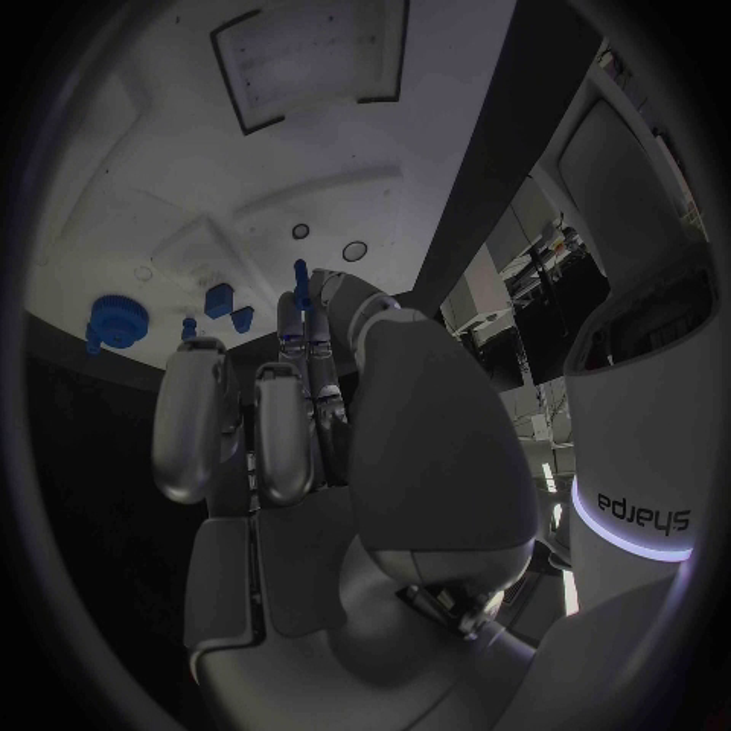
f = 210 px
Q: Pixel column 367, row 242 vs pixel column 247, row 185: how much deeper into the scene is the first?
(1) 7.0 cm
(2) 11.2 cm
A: (1) 7.0 cm
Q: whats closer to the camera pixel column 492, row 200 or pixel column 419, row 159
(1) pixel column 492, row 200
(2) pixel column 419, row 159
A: (2) pixel column 419, row 159
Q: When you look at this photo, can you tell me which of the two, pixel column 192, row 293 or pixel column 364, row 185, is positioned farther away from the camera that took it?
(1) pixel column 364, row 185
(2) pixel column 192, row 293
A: (2) pixel column 192, row 293
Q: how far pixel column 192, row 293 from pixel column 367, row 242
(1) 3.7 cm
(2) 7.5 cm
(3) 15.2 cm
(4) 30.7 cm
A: (3) 15.2 cm
